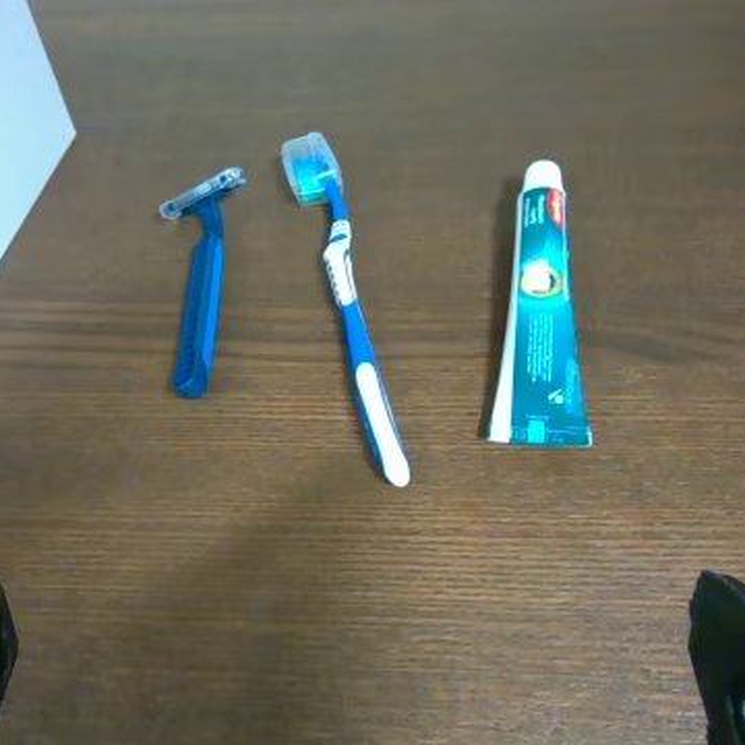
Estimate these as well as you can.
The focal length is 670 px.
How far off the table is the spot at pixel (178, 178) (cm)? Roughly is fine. 0 centimetres
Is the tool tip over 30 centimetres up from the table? no
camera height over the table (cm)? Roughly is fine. 21 centimetres
